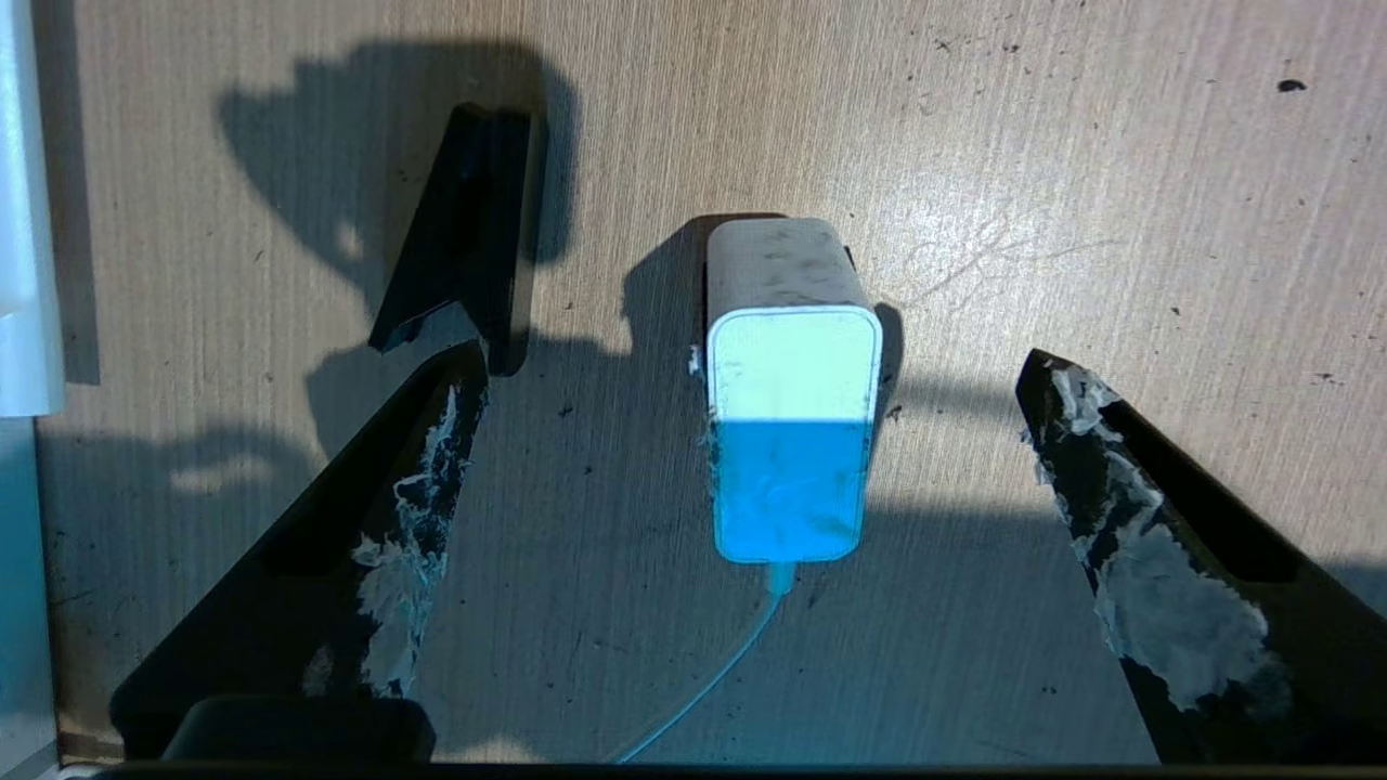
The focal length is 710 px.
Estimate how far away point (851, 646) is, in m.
0.198
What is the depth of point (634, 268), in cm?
17.0
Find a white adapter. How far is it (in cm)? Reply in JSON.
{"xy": [792, 321], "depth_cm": 11.0}
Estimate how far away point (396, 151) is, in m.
0.163
